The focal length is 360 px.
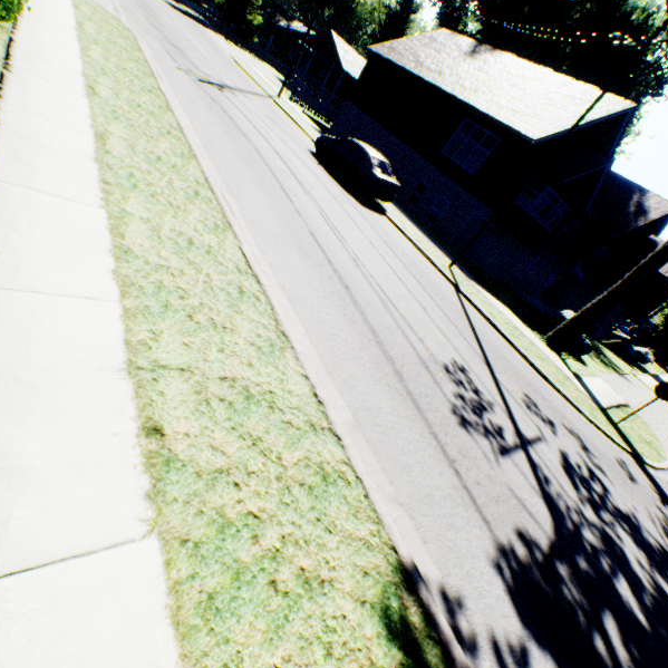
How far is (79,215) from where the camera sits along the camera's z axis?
4.10 m

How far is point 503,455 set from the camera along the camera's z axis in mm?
5882

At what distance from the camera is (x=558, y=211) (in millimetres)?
21672

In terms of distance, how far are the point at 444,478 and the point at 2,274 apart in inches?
202

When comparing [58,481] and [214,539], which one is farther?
[214,539]

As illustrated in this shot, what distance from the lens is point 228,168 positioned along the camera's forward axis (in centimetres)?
849

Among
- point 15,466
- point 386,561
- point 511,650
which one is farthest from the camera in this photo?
point 511,650

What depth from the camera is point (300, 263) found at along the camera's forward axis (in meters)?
6.87

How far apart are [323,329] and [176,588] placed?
12.7 ft

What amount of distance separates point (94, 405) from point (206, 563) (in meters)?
1.41

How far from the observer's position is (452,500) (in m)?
4.39

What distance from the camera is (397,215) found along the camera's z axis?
16.4m

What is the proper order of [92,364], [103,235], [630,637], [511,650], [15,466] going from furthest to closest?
[630,637], [103,235], [511,650], [92,364], [15,466]

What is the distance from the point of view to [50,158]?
4580 millimetres

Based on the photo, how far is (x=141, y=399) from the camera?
9.54 ft

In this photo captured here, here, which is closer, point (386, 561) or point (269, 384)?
point (386, 561)

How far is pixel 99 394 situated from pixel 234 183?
6.59 meters

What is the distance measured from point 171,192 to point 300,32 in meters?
60.4

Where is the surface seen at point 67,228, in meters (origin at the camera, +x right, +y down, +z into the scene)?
(-2.95, -1.17, 3.85)

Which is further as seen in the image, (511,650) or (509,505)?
(509,505)

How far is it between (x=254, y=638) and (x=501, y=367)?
330 inches

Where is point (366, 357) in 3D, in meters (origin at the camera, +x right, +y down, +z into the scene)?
(0.51, 0.37, 5.70)

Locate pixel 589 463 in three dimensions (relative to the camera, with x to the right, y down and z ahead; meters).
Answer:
(5.35, 2.71, 7.68)
